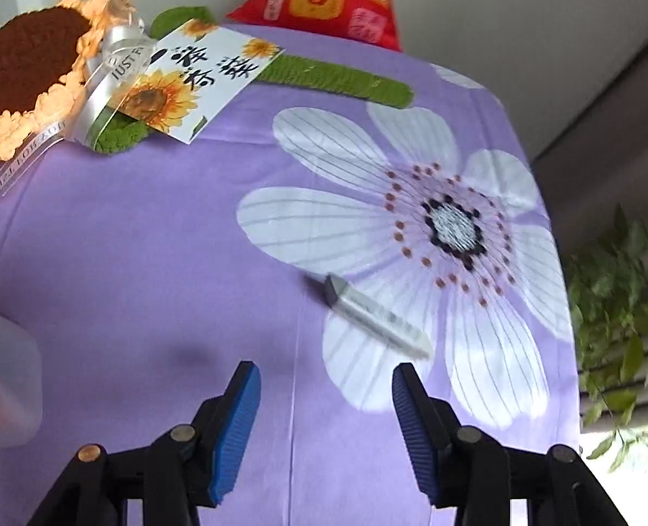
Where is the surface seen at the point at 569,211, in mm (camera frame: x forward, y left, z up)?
(603, -563, 131)

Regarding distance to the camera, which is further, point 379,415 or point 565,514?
point 379,415

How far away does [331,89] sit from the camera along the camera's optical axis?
22.8cm

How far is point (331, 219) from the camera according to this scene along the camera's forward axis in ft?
0.616

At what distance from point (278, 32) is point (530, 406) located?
0.372 meters

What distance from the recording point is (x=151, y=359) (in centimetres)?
13.6

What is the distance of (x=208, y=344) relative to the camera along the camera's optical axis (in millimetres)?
145

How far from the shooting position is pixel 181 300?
150 millimetres

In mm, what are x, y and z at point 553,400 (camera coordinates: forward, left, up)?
(170, -156, -90)

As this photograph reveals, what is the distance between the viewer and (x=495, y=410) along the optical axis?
6.32 inches

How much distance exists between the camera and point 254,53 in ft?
0.645

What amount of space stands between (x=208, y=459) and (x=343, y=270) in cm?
12.4

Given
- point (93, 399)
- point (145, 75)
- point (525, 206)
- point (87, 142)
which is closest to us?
point (93, 399)

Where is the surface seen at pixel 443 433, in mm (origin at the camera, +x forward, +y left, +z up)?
(73, -31, -44)

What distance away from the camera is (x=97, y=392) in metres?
0.122

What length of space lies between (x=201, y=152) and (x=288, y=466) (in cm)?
18.1

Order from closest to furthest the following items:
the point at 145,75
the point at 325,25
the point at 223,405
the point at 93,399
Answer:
the point at 223,405, the point at 93,399, the point at 145,75, the point at 325,25

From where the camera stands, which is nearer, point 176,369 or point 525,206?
point 176,369

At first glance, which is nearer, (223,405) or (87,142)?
(223,405)

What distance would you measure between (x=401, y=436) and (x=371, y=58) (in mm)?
307

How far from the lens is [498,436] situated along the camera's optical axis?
6.05 inches

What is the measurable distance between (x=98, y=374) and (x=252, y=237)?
107mm

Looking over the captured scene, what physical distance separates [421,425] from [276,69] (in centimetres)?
23.4
